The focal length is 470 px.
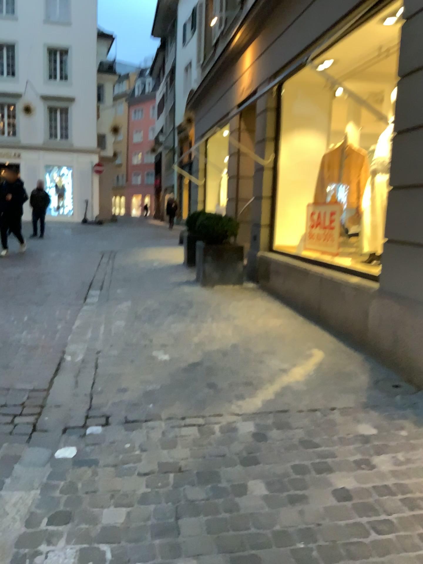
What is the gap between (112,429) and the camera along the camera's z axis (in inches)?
100

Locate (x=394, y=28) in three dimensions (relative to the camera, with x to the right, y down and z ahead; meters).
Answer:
(1.55, -2.09, 3.96)

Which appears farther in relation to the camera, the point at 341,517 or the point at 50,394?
the point at 50,394

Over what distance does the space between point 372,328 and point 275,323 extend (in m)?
1.23

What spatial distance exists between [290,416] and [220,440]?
51 cm

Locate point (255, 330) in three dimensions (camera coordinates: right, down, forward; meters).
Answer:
(0.43, 0.53, 4.51)

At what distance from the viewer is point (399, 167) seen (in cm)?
343

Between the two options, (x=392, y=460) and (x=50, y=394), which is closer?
(x=392, y=460)

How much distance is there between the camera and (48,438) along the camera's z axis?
2.43 meters

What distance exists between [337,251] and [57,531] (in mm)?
3744

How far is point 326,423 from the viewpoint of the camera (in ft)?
8.72

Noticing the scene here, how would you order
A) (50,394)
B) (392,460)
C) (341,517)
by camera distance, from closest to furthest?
(341,517) → (392,460) → (50,394)

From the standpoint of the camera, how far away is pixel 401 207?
343 cm

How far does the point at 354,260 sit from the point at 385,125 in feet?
4.31

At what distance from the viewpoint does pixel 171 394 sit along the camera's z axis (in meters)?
3.04

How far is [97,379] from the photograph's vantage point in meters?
3.27

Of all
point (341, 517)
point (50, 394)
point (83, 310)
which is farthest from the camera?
point (83, 310)

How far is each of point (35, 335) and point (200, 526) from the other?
2.81 metres

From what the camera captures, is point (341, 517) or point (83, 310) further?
point (83, 310)

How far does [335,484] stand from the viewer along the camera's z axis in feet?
6.80

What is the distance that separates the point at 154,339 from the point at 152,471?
2073 millimetres

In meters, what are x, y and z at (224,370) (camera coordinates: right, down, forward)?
(0.10, 0.70, 3.48)

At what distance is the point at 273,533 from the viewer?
1778 mm
